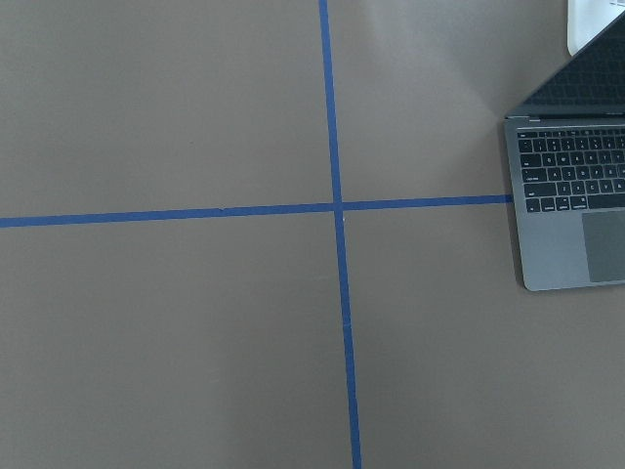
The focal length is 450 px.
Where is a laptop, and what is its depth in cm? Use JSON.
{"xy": [564, 132], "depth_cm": 56.8}
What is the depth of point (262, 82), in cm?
53.8
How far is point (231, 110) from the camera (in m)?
0.531
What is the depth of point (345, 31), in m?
0.556
